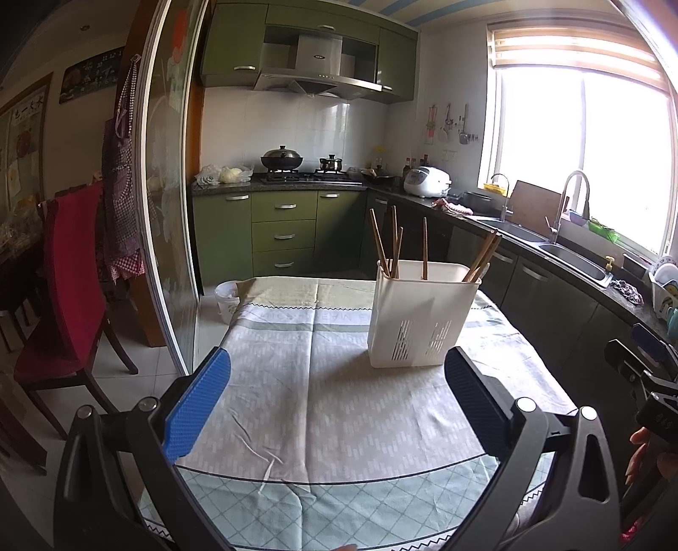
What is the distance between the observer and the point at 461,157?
164.7 cm

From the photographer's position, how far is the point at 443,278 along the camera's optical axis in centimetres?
38.3

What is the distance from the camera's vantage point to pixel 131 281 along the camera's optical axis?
3.434 feet

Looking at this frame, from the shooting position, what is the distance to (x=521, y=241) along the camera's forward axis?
90.7 centimetres

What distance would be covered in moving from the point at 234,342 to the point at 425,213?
126.1 cm

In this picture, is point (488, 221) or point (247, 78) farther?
point (247, 78)

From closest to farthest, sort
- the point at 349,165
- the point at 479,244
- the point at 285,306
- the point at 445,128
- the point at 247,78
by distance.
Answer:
the point at 285,306 < the point at 479,244 < the point at 247,78 < the point at 445,128 < the point at 349,165

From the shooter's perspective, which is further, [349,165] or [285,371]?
[349,165]

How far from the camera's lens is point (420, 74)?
169.9 cm

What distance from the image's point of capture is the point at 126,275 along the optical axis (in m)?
0.974

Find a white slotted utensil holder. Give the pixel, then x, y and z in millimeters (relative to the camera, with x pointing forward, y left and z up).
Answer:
[420,315], at (345, -115, -52)

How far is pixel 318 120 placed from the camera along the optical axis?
6.648 feet

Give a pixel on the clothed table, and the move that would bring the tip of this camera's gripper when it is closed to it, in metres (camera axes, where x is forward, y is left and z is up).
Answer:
(305, 381), offset (0.220, 0.044, -0.114)

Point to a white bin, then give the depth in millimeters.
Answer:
(226,298), 1470 millimeters

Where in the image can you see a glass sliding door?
[169, 190]

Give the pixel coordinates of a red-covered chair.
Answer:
(72, 288)

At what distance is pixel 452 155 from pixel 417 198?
58.2cm

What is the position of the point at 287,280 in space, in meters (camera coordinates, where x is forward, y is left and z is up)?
(0.619, 0.119, -0.006)

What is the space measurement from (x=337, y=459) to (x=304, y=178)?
1.905 meters

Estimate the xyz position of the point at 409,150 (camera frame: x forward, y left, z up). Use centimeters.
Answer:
(205.9, -65.0, 112.7)

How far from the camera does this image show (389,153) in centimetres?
227.3

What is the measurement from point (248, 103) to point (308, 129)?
1.928ft
